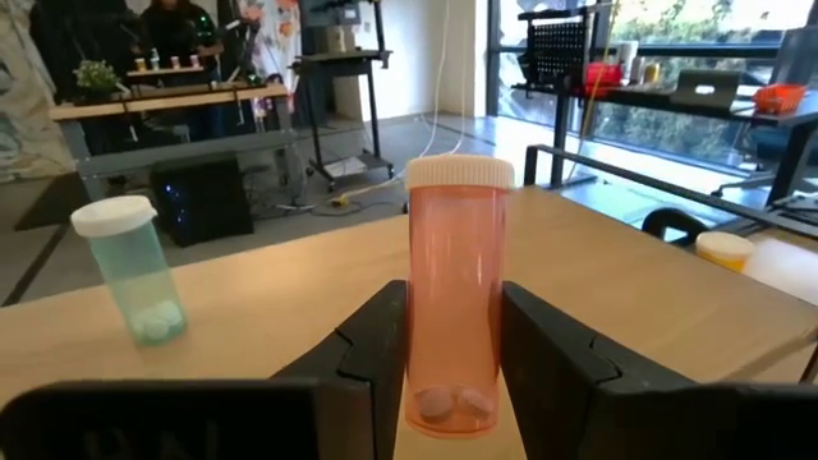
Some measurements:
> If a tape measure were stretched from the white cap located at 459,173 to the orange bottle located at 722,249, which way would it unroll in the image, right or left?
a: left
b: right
b
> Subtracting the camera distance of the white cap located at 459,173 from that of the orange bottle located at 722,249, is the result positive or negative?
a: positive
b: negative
a
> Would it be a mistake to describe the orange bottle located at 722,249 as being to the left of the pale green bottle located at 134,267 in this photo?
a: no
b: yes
b
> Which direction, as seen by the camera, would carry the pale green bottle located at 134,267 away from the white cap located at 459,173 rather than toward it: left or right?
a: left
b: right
a
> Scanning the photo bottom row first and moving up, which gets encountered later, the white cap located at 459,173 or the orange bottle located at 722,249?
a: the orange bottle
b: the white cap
b
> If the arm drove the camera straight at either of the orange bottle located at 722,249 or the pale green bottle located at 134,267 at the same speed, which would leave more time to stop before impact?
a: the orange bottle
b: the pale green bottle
a
